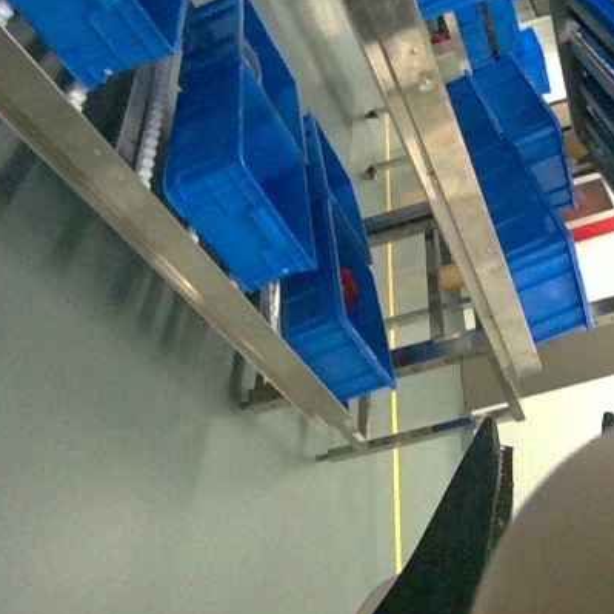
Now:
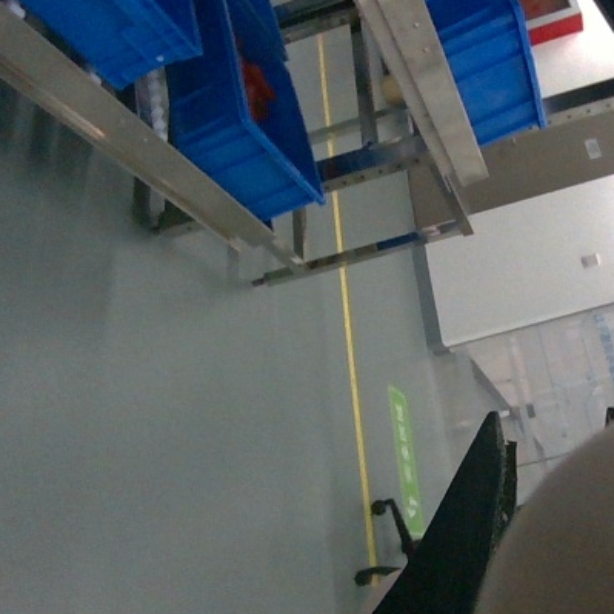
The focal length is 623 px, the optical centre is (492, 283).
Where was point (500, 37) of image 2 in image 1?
[554, 259]
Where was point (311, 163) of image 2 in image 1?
[387, 353]
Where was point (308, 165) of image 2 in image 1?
[384, 354]
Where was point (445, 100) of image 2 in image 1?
[507, 306]
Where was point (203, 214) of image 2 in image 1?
[294, 394]
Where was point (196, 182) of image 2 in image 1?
[293, 366]
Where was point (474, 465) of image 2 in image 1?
on the gripper
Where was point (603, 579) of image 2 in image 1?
on the gripper
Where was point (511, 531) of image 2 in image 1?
on the gripper
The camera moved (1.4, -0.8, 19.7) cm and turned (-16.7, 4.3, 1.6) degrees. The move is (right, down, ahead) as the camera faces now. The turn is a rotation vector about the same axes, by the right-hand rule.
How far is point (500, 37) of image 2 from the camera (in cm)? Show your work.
Match in image 1: (554, 259)
Lens distortion: small
With the camera's turn undone = (554, 259) rotated by (16.7, -4.3, -1.6) degrees = (506, 69)
Disparity in y = 69 - 37 = 32 px
Pixels from centre = 69 - 283 = -214 px
Depth = (focal length * move down - pixels from centre * move ahead) / disparity = (623 * (-0.8) - (-214) * 19.7) / 32 = (-498.4 - (-4215.8)) / 32 = 3717.4 / 32 = 116.2 cm
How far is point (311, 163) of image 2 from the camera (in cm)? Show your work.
Match in image 1: (387, 353)
Lens distortion: small
With the camera's turn undone = (387, 353) rotated by (16.7, -4.3, -1.6) degrees = (336, 173)
Disparity in x = 336 - 311 = 25 px
Pixels from centre = 336 - 492 = -156 px
Depth = (focal length * move right - pixels from centre * move ahead) / disparity = (623 * 1.4 - (-156) * 19.7) / 25 = (872.2 - (-3073.2)) / 25 = 3945.4 / 25 = 157.8 cm
